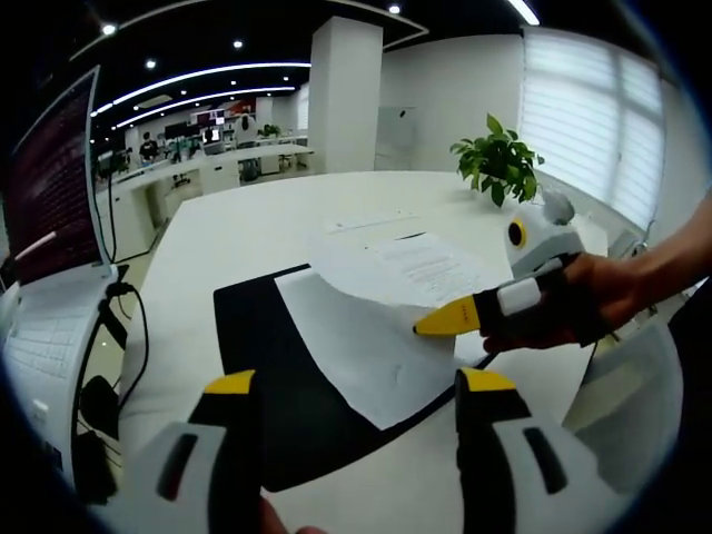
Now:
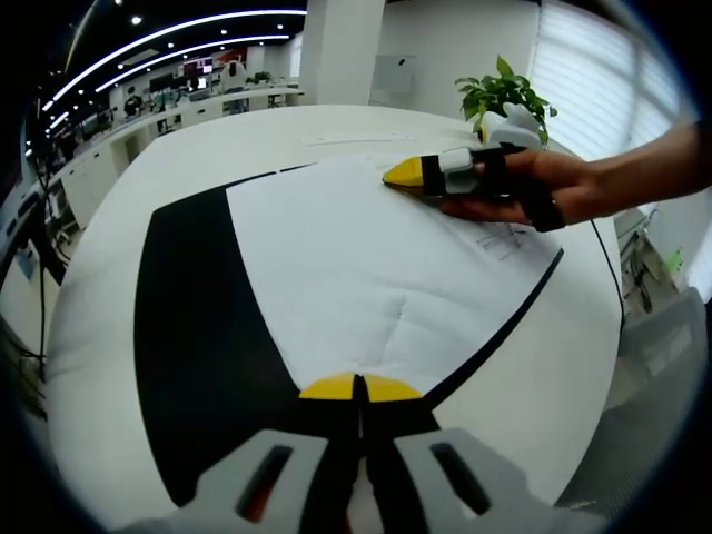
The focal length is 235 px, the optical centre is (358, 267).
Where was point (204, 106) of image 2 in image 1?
[220, 163]
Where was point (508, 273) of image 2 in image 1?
[480, 336]
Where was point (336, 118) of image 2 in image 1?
[349, 194]
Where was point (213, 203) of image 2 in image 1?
[267, 291]
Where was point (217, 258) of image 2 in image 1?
[283, 338]
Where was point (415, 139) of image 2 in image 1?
[417, 214]
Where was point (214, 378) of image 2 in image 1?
[296, 412]
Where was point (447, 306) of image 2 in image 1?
[433, 364]
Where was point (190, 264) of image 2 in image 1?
[263, 341]
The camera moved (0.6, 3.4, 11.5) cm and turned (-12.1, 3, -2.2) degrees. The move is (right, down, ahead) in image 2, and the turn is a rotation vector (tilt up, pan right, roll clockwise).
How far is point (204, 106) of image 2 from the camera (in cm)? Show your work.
Match in image 1: (220, 163)
Lens distortion: too large to triangulate
Depth by eye ≈ 133.8 cm
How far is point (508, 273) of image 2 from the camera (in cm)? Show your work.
Match in image 1: (480, 336)
Lens distortion: too large to triangulate
Depth by eye ≈ 18.9 cm
